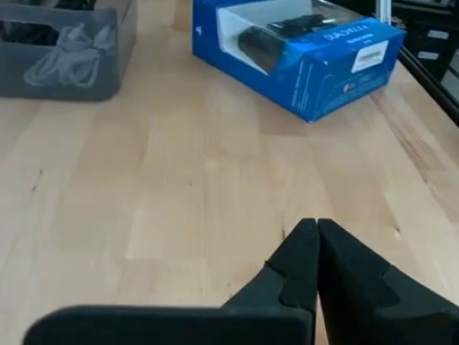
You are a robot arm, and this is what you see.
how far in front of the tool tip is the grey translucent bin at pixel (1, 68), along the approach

208 millimeters or so.

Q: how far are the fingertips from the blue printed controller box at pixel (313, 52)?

268 millimeters away.

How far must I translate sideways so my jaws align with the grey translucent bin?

236 millimeters left, approximately.

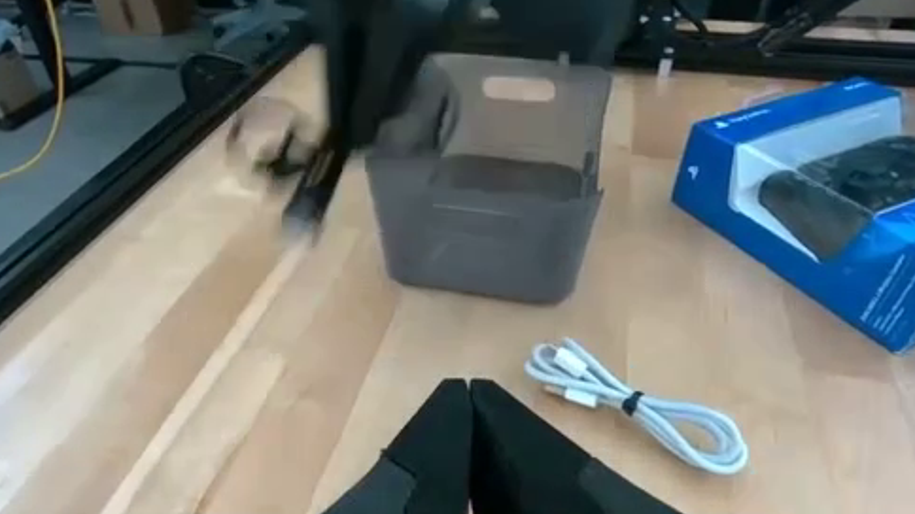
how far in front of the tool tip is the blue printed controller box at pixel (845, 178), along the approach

298 millimeters or so.

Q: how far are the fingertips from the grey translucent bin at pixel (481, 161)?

427 millimeters away.

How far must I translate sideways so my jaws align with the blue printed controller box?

270 millimeters right, approximately.

